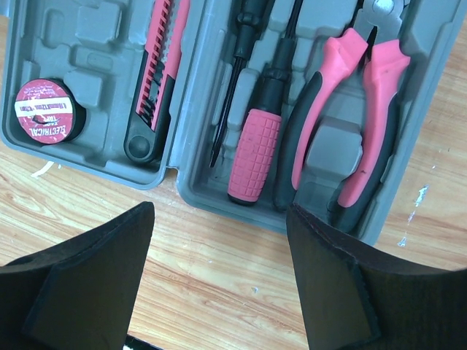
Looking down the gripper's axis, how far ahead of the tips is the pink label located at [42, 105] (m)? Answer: 0.072 meters
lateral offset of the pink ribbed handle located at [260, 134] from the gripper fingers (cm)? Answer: 2.3 centimeters right
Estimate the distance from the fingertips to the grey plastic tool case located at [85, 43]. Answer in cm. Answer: 13.9 centimeters
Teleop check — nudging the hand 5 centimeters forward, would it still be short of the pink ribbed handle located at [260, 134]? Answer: No
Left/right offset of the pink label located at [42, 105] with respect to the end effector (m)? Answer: 0.118 meters left
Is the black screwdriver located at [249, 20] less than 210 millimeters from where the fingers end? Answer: Yes
